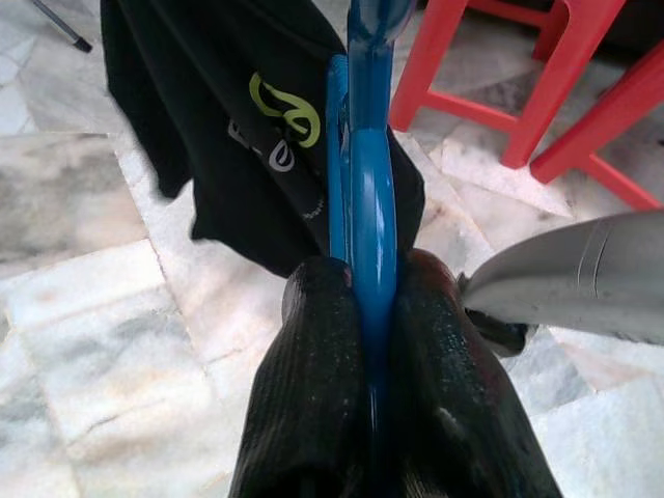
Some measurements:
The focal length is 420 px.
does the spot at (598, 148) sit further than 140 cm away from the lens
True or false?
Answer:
False.
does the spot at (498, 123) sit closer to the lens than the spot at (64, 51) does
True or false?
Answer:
True.
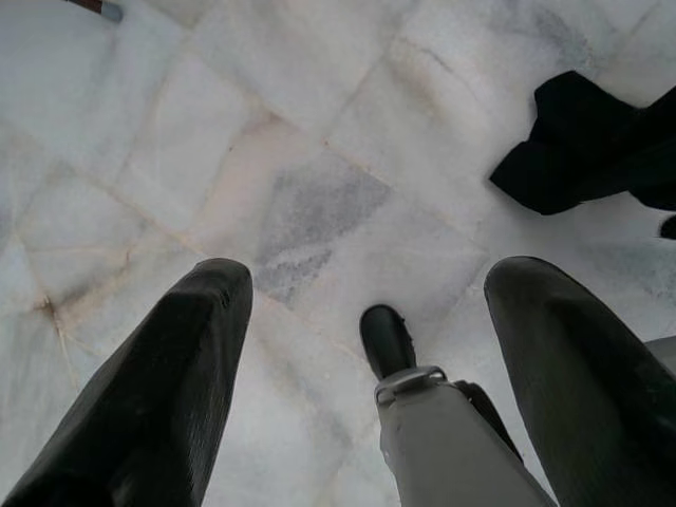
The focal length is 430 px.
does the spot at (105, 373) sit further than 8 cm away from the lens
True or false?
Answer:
False.
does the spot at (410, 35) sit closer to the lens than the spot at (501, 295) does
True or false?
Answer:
False.
